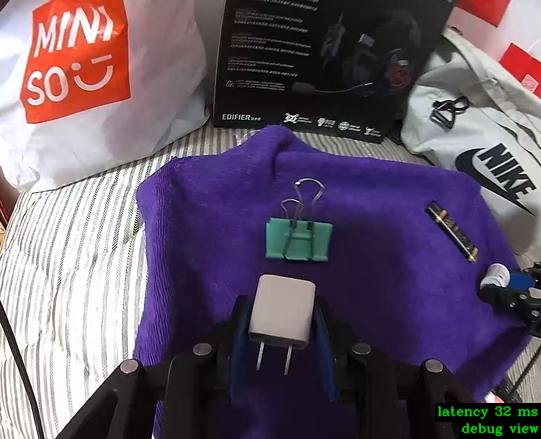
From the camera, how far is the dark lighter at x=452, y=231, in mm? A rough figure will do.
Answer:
The dark lighter at x=452, y=231 sits about 199mm away.
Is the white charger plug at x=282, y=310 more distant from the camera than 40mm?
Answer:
Yes
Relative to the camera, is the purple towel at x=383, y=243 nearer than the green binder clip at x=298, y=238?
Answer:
No
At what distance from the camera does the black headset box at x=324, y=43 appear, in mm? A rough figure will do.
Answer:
It's about 176mm away.
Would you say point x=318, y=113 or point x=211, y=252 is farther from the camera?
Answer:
Probably point x=318, y=113.
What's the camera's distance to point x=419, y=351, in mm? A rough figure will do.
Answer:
That's 133mm.
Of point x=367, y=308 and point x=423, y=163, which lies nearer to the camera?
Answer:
It looks like point x=367, y=308 is nearer.
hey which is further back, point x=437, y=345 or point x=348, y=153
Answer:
Point x=348, y=153 is farther.
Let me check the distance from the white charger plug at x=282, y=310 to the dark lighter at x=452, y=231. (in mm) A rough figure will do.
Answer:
Best guess: 207mm.
